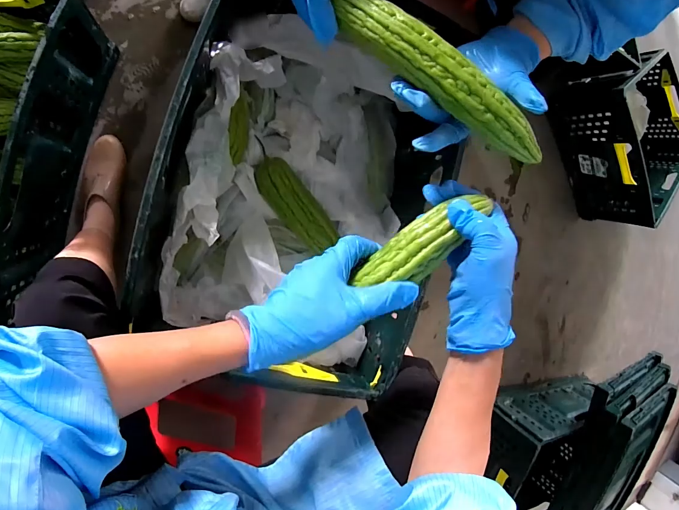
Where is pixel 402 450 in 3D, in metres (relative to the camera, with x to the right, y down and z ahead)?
(0.074, 0.215, 0.370)

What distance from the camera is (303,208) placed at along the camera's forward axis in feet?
2.000

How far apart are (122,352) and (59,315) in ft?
0.269

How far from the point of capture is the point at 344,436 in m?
0.418

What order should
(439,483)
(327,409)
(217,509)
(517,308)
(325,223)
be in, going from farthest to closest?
(517,308), (327,409), (325,223), (439,483), (217,509)

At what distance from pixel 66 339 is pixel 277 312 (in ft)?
0.545

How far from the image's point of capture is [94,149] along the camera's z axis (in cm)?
58.6

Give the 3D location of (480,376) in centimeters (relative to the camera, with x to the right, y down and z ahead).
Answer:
(12.9, 10.7, 30.7)

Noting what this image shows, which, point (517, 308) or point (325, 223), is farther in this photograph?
point (517, 308)

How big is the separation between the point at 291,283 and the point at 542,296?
3.177 feet

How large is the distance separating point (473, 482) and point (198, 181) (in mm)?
507

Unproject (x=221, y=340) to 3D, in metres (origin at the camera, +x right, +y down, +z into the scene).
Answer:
(-0.089, 0.065, 0.269)

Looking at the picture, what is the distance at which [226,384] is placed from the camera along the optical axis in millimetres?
643

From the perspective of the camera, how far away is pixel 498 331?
293 mm

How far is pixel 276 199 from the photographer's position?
0.601 meters

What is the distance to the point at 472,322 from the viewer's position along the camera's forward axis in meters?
0.302

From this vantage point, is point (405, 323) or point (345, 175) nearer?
point (405, 323)

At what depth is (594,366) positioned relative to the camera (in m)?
1.211

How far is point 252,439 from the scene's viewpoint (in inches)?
24.86

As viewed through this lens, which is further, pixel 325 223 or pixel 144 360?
pixel 325 223

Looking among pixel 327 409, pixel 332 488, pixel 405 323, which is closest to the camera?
pixel 332 488

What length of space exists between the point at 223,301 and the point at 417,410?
0.377 metres

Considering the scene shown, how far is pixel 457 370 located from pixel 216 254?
463 millimetres
